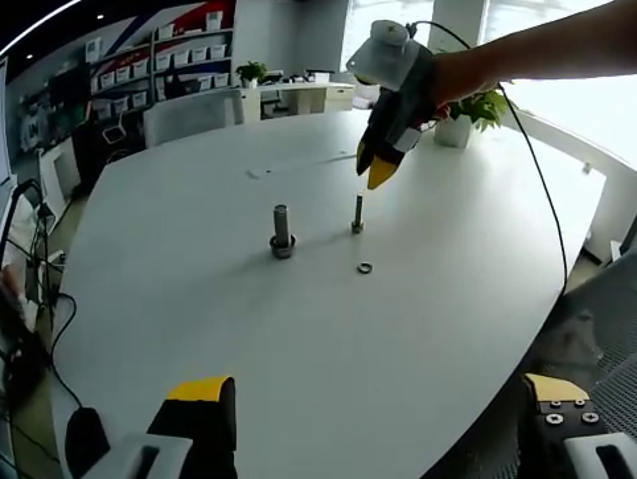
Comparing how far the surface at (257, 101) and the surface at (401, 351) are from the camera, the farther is the surface at (257, 101).
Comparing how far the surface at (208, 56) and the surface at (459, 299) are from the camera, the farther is the surface at (208, 56).
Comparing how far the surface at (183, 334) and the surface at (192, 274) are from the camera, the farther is the surface at (192, 274).
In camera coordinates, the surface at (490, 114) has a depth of 30.7 inches.
